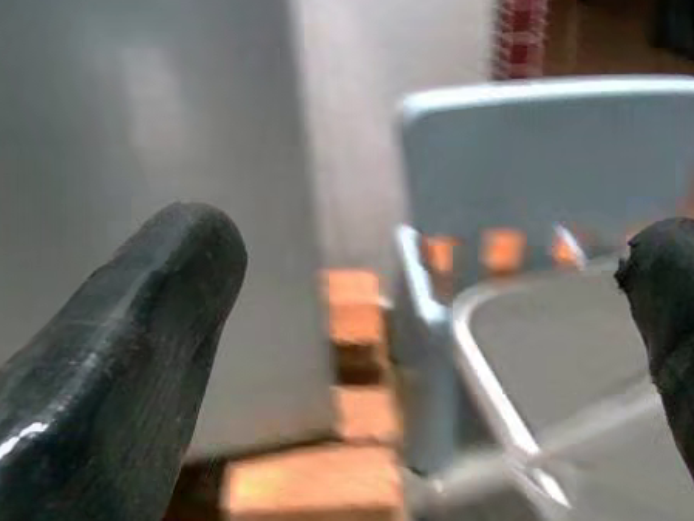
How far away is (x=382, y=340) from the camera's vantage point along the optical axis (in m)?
0.98

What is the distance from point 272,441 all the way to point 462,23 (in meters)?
0.67

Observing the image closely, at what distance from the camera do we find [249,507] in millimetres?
827

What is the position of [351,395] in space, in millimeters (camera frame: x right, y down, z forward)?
(7, 194, 917)

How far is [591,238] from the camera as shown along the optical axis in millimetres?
745

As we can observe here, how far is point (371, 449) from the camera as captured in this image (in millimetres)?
859

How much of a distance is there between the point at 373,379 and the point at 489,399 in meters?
0.45

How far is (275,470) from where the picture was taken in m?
0.86

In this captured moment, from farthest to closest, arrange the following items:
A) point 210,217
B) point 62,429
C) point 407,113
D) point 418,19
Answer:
1. point 418,19
2. point 407,113
3. point 210,217
4. point 62,429

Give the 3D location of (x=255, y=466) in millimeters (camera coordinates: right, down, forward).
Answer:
(-122, 276, 865)

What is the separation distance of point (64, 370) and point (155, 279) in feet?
0.06

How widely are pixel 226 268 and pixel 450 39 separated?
0.93 metres

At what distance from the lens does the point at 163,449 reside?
0.08 metres

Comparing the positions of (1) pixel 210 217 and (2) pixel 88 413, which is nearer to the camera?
(2) pixel 88 413

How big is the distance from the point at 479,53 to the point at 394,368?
515 millimetres

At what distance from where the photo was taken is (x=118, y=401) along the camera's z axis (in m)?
0.07

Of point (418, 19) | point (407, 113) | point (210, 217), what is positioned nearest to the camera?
point (210, 217)

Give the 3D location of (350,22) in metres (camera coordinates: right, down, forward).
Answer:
(0.004, -0.364, 0.928)

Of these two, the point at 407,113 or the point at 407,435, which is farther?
the point at 407,435

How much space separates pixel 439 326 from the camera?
0.80m

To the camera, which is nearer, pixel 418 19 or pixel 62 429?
pixel 62 429

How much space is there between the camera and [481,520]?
950 millimetres
